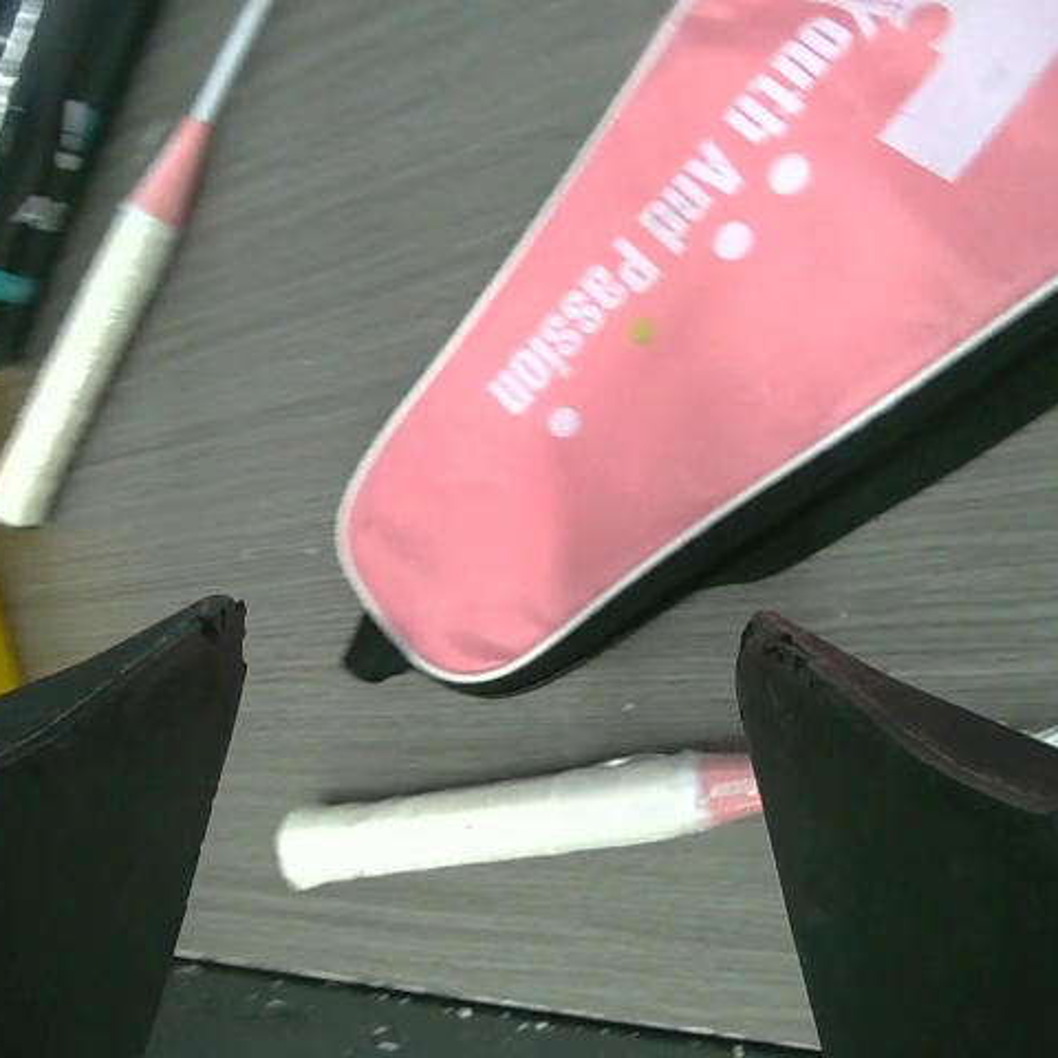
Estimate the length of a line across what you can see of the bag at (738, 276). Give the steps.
Actual size ≈ 15.9 cm
Opposite edges: (626, 84), (876, 512)
Apparent size = √((876 - 626)² + (512 - 84)²) = 496 px
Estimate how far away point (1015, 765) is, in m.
0.082
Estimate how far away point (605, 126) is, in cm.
28.3
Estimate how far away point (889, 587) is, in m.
0.258
